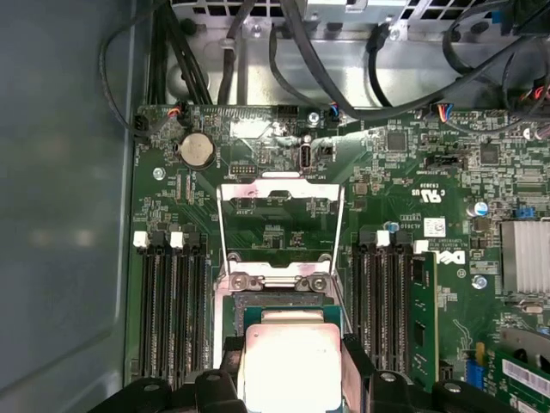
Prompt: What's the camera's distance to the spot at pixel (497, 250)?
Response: It's about 205 mm away.

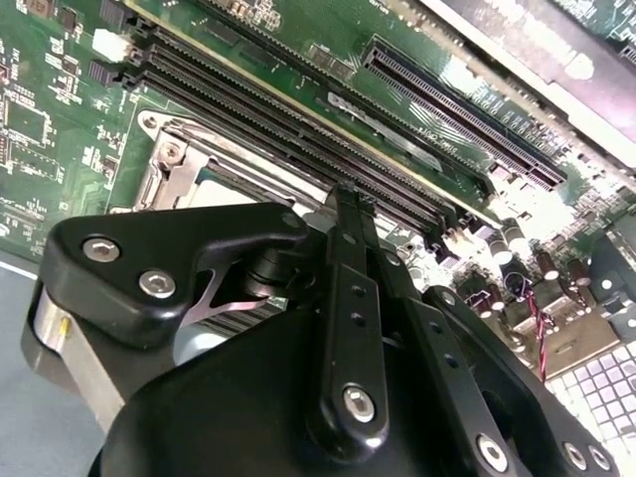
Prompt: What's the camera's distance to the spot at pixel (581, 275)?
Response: It's about 177 mm away.

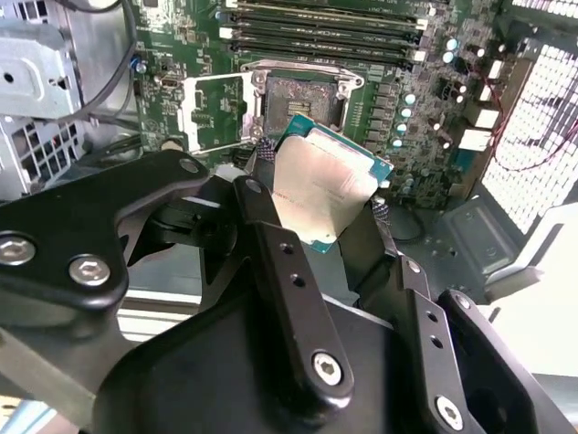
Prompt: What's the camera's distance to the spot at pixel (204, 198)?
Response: It's about 103 mm away.

